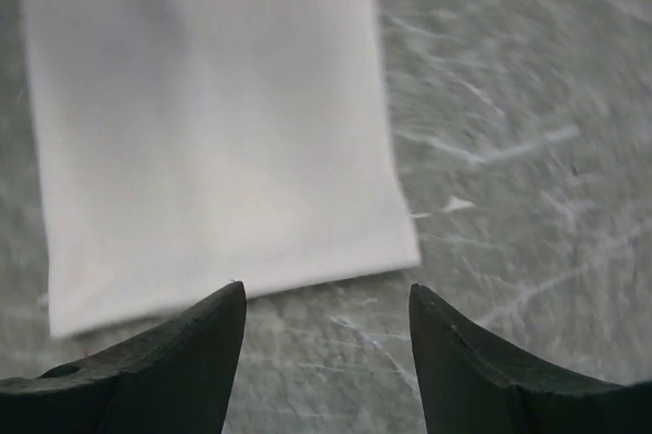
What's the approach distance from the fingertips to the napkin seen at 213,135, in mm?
182 millimeters
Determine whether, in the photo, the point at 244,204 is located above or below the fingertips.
above
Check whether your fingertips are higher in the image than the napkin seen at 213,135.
no
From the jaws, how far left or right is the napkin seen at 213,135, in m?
left 0.090 meters
